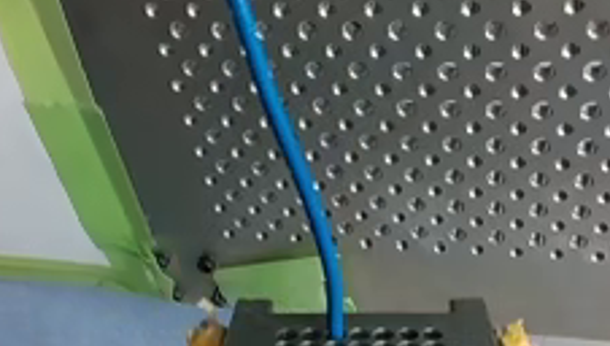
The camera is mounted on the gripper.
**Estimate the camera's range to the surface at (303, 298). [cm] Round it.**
roughly 48 cm

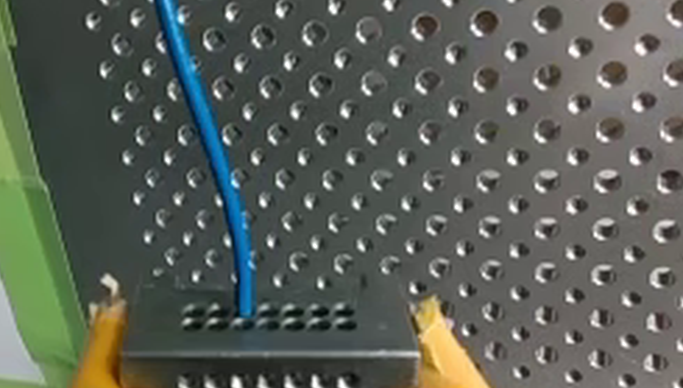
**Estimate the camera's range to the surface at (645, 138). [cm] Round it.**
roughly 30 cm

